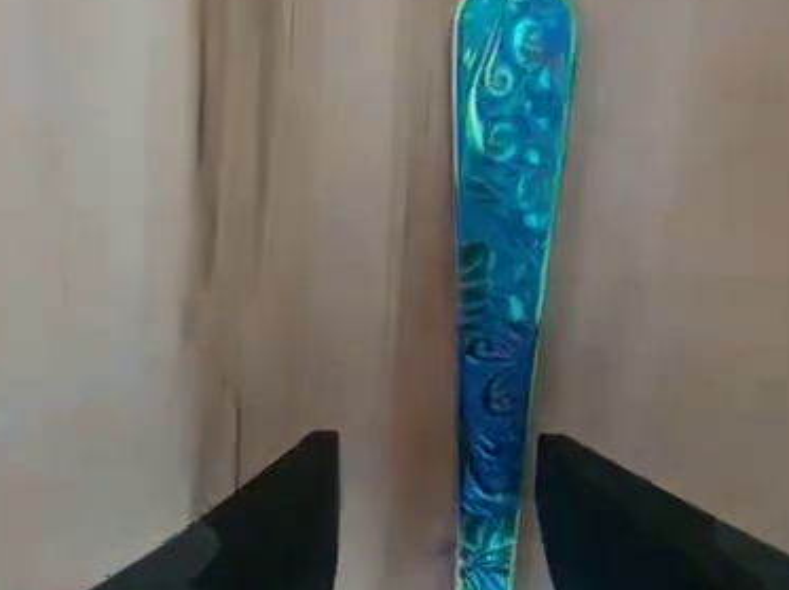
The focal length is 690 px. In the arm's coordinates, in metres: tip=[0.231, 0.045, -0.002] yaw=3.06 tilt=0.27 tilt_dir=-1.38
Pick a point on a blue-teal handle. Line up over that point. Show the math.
Blue-teal handle: pixel (504, 244)
Going straight down, the gripper lands at: (443, 450)
Gap right in the image ≈ 0.009 m
Gap up in the image ≈ 0.035 m
Image right, in the arm's axes = (cos(yaw), sin(yaw)) = (cos(3.06), sin(3.06)) = (-0.997, 0.082)
Image up, in the arm's axes = (-sin(yaw), cos(yaw)) = (-0.082, -0.997)
Move = gap right × image right + gap up × image up = 0.009 × (-0.997, 0.082) + 0.035 × (-0.082, -0.997) = (-0.012, -0.034) m
Target = tip + move = (0.231, 0.045) + (-0.012, -0.034) = (0.219, 0.011) m
Distance to move = √((-0.012)² + (-0.034)²) = 0.036 m
Lined up already (within 0.02 m)? 0.036 ≥ 0.02, so no
